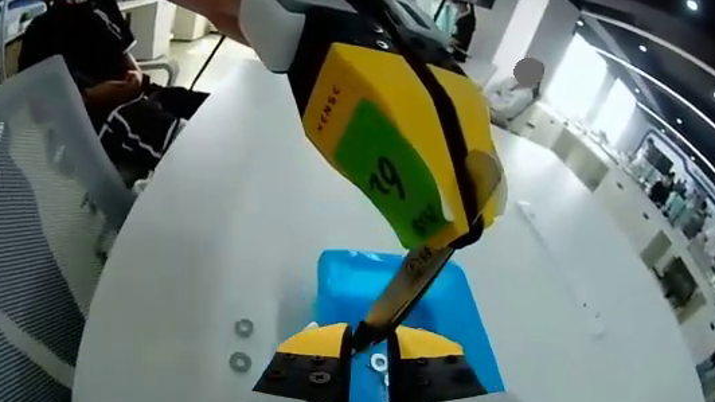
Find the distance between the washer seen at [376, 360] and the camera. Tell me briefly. Depth: 18.6 centimeters.
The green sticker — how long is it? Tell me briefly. Around 2.9 centimeters long.
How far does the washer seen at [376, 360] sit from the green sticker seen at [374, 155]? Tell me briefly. Looks like 18.2 centimeters.
